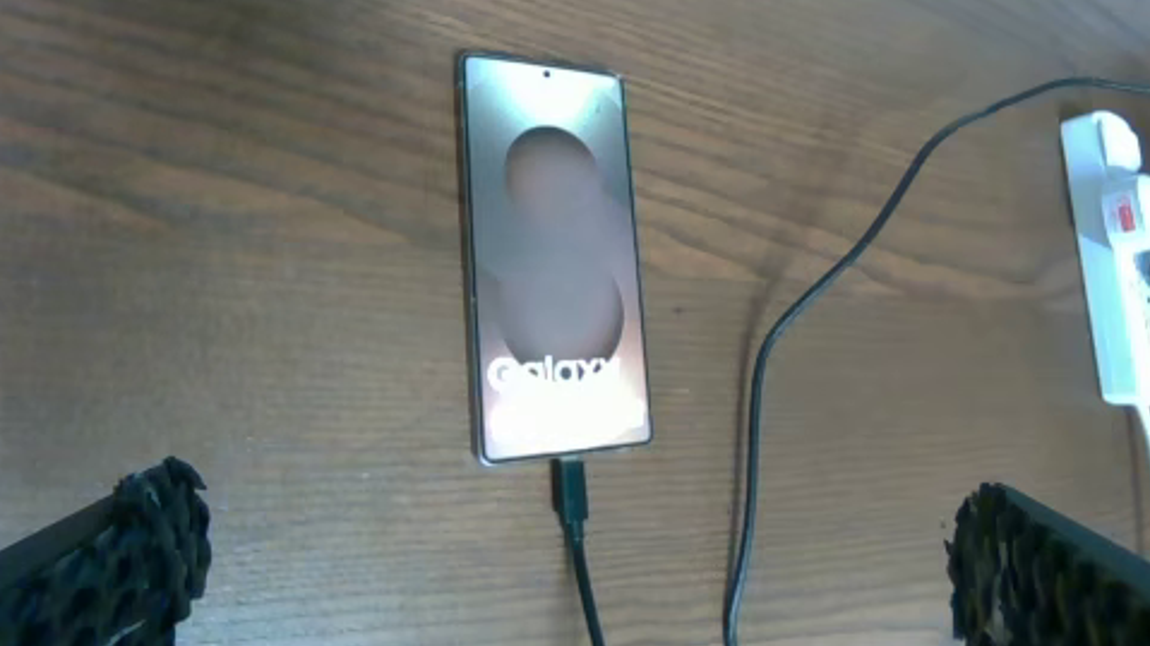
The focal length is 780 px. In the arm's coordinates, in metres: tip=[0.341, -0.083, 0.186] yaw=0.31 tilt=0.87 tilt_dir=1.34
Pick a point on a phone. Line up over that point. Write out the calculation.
Phone: pixel (550, 217)
Going straight down, the gripper lands at: (266, 481)
Error right in the picture ≈ 0.099 m
Error up in the picture ≈ 0.107 m
Picture right, in the arm's axes = (cos(yaw), sin(yaw)) = (cos(0.31), sin(0.31)) = (0.952, 0.305)
Picture up, in the arm's axes = (-sin(yaw), cos(yaw)) = (-0.305, 0.952)
Move = error right · picture right + error up · picture up = 0.099 · (0.952, 0.305) + 0.107 · (-0.305, 0.952) = (0.062, 0.132) m
Target = tip + move = (0.341, -0.083) + (0.062, 0.132) = (0.403, 0.049) m
Distance to move = √(0.062² + 0.132²) = 0.146 m
Already lined up (within 0.02 m)? 0.146 ≥ 0.02, so no
